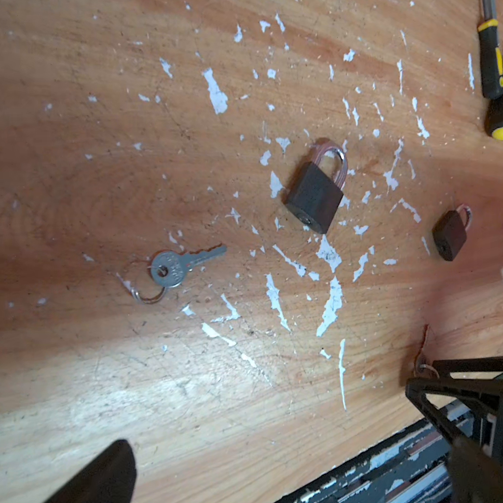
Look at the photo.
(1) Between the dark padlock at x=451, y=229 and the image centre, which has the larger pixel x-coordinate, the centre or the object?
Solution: The object.
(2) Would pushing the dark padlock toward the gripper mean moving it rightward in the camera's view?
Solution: No.
